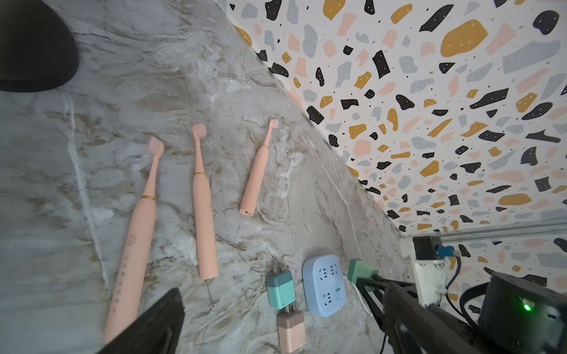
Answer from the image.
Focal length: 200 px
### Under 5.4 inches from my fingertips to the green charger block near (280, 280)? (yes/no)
no

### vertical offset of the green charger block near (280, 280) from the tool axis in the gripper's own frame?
down by 7.3 inches

